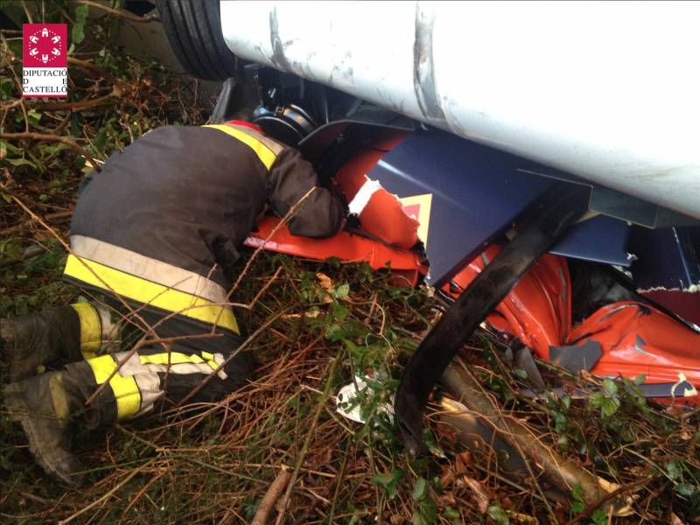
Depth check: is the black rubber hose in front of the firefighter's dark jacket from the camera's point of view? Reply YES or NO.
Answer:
YES.
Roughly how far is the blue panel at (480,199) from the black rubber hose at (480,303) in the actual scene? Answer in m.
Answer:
Approx. 0.35 metres.
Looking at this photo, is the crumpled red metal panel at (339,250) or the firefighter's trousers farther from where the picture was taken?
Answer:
The crumpled red metal panel.
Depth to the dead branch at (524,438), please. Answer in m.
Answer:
Approx. 1.95 metres.
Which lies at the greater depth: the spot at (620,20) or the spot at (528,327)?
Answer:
The spot at (528,327).
